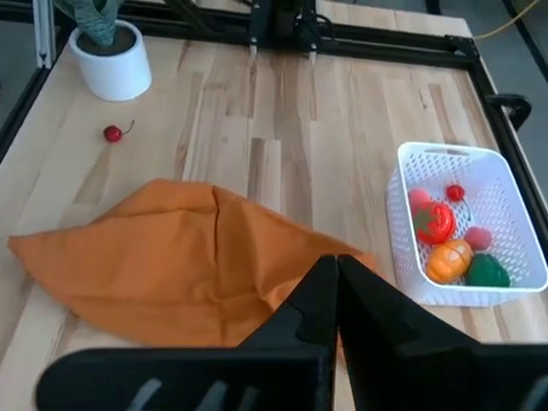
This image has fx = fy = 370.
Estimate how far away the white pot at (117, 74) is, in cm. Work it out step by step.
Physical size ≈ 9.2 cm
Opposite edges: (80, 69), (147, 54)
Apparent size = √((147 - 80)² + (69 - 54)²) = 69 px
Distance = focal length · physical size / apparent size = 370 · 9.2 / 69 = 49.3 cm
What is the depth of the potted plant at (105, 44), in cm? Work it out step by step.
Physical size ≈ 9.1 cm
Opposite edges: (76, 55), (141, 33)
Apparent size = √((141 - 76)² + (55 - 33)²) = 69 px
Distance = focal length · physical size / apparent size = 370 · 9.1 / 69 = 48.8 cm
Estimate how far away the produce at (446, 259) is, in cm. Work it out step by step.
Physical size ≈ 4.1 cm
Opposite edges: (440, 246), (456, 278)
Apparent size = √((456 - 440)² + (278 - 246)²) = 36 px
Distance = focal length · physical size / apparent size = 370 · 4.1 / 36 = 42.1 cm
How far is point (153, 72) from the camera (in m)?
0.594
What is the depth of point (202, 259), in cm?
42.0
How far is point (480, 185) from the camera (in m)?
0.506
